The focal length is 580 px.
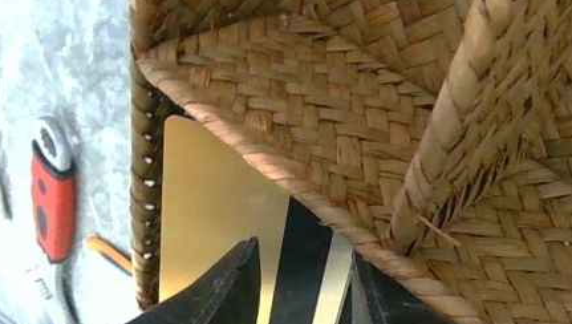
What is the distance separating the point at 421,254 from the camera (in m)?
0.107

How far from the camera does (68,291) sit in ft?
1.574

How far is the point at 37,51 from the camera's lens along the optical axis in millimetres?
344

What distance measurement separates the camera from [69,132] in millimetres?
353

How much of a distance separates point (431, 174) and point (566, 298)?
1.44 inches

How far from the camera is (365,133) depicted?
5.19 inches

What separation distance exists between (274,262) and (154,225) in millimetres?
39

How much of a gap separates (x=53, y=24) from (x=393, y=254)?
0.269m

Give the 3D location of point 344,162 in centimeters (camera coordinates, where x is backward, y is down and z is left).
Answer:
(-12.3, 0.0, -1.3)

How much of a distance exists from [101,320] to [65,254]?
6.1cm

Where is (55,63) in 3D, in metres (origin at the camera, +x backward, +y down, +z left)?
(-0.332, -0.055, 0.128)

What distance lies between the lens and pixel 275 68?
14.5cm

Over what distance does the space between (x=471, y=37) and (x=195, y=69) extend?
0.246ft

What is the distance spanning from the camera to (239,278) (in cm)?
11.7

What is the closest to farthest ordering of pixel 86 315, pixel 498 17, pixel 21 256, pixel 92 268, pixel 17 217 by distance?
pixel 498 17 → pixel 92 268 → pixel 86 315 → pixel 17 217 → pixel 21 256

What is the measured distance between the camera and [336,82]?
146 millimetres

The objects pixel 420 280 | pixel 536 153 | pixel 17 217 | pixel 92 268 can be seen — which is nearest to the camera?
pixel 420 280

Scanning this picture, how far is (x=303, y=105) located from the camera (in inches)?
5.34

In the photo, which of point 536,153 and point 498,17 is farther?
point 536,153

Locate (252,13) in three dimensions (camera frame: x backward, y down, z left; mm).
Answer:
(-159, -40, 9)

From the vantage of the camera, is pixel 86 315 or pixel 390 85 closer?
pixel 390 85

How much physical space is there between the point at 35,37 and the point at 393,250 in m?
0.297
